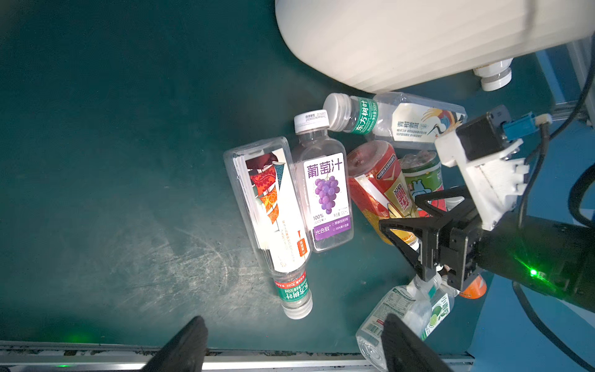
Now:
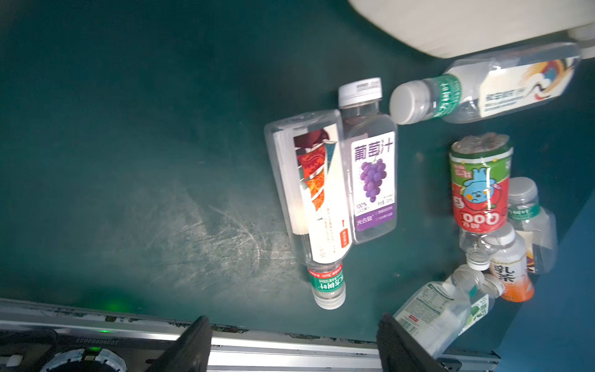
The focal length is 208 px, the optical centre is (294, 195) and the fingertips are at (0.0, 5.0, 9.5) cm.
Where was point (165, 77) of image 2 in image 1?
[130, 113]
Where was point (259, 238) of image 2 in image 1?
[226, 255]
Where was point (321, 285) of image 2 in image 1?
[287, 295]
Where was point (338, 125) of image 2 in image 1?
[285, 149]
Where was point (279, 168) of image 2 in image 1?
[241, 188]
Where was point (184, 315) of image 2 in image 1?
[151, 341]
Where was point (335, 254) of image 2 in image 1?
[294, 263]
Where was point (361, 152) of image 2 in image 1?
[314, 170]
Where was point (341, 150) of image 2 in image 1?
[289, 170]
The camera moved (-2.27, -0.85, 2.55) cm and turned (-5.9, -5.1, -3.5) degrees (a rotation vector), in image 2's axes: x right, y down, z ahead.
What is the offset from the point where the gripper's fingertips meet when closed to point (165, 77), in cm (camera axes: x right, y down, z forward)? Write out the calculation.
Same point in image 1: (130, 113)
Lens distortion: small
Corrected for the turn = (130, 113) rotated by (5.9, 5.1, 3.5) degrees = (157, 84)
Disparity in x = 157 - 165 = -8 px, too small to triangulate
Depth ~ 17.1 cm
Right of the camera ~ -10.6 cm
Down from the camera ~ -9.2 cm
From the fingertips = (right, down, depth) - fingertips = (-10.6, -9.2, 17.1) - (0.0, 5.0, 9.5) = (-10.6, -14.2, 7.6) cm
If I closed now, would that point be between the fingertips? no
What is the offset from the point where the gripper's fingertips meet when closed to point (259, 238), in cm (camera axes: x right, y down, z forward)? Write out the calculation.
Same point in image 1: (226, 255)
Lens distortion: small
Corrected for the turn = (226, 255) rotated by (5.9, 5.1, 3.5) degrees = (245, 228)
Disparity in x = 245 - 259 = -14 px
Pixels from centre = 245 - 294 = -49 px
Depth = (focal length * move right - pixels from centre * move ahead) / disparity = (208 * (-2.27) - (-49) * 2.55) / (-14) = (-472.16 - (-124.95)) / (-14) = -347.21 / (-14) = 24.8 cm
Right of the camera ~ -4.2 cm
Down from the camera ~ 4.7 cm
From the fingertips = (right, down, depth) - fingertips = (-4.2, 4.7, 24.8) - (0.0, 5.0, 9.5) = (-4.2, -0.3, 15.3) cm
If I closed now, would that point be between the fingertips? no
